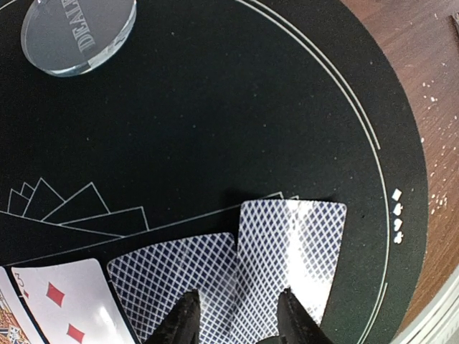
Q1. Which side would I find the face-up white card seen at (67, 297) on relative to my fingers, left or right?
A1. left

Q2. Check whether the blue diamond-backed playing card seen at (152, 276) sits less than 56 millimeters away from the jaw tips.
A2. yes

